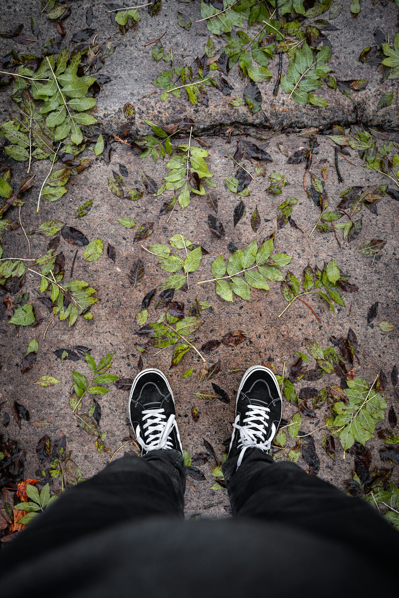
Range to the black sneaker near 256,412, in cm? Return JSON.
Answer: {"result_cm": 75.4}
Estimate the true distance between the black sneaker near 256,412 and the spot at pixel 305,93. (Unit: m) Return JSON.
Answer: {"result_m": 0.663}
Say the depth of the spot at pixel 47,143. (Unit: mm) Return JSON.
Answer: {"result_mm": 763}
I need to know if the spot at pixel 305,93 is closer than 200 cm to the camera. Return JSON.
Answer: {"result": true}
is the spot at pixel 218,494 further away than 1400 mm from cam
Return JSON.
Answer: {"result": false}
